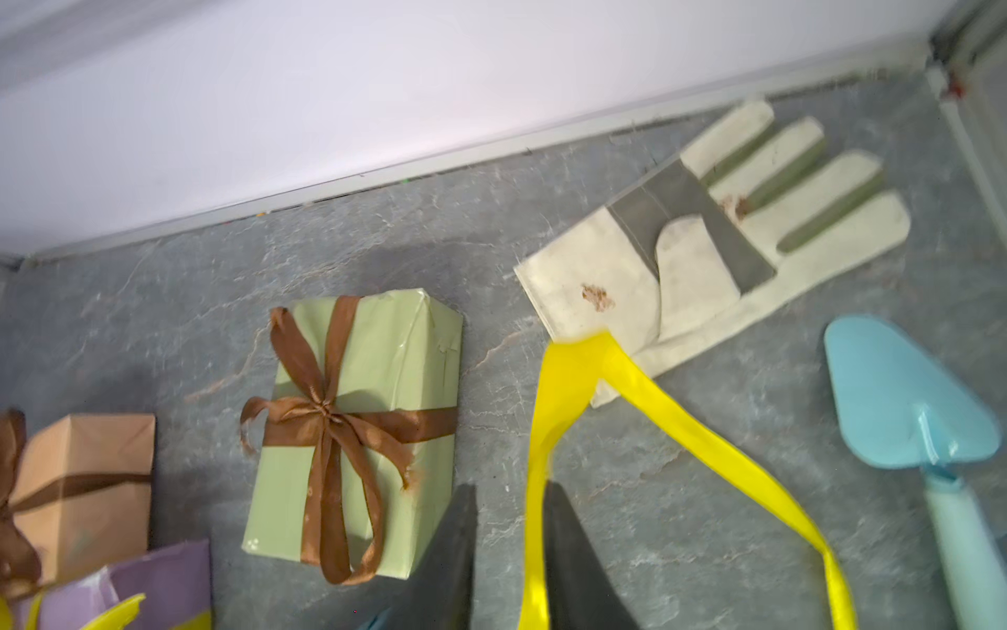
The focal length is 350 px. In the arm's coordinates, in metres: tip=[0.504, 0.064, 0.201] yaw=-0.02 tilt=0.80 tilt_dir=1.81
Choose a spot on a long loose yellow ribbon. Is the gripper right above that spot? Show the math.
Long loose yellow ribbon: at (681, 426)
Where the gripper would land: (571, 455)
Gap right in the picture ≈ 0.078 m
Gap up in the picture ≈ 0.021 m
Picture right, in the arm's axes = (cos(yaw), sin(yaw)) = (cos(-0.02), sin(-0.02)) = (1.000, -0.020)
Picture up, in the arm's axes = (-sin(yaw), cos(yaw)) = (0.020, 1.000)
Move = gap right * picture right + gap up * picture up = 0.078 * (1.000, -0.020) + 0.021 * (0.020, 1.000) = (0.078, 0.019) m
Goal = tip + move = (0.504, 0.064) + (0.078, 0.019) = (0.582, 0.083) m
Distance to move = sqrt(0.078^2 + 0.019^2) = 0.080 m
Lined up (within 0.02 m)? 0.080 >= 0.02, so no
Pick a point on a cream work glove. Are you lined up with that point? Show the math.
Cream work glove: at (681, 261)
Where the gripper would land: (571, 455)
Gap right in the picture ≈ 0.091 m
Gap up in the picture ≈ 0.134 m
Picture right, in the arm's axes = (cos(yaw), sin(yaw)) = (cos(-0.02), sin(-0.02)) = (1.000, -0.020)
Picture up, in the arm's axes = (-sin(yaw), cos(yaw)) = (0.020, 1.000)
Move = gap right * picture right + gap up * picture up = 0.091 * (1.000, -0.020) + 0.134 * (0.020, 1.000) = (0.094, 0.132) m
Goal = tip + move = (0.504, 0.064) + (0.094, 0.132) = (0.598, 0.196) m
Distance to move = sqrt(0.094^2 + 0.132^2) = 0.162 m
Lined up (within 0.02 m)? 0.162 >= 0.02, so no
